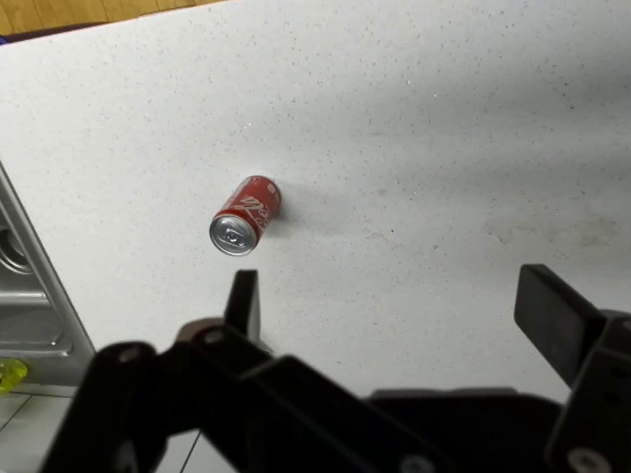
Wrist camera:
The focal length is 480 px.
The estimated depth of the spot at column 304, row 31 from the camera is 19.8 in.
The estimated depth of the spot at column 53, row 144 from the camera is 25.1 in.
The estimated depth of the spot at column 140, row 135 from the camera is 23.7 in.
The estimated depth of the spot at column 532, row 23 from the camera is 18.0 in.
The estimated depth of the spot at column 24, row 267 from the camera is 31.9 in.
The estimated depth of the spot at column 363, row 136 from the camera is 21.4 in.
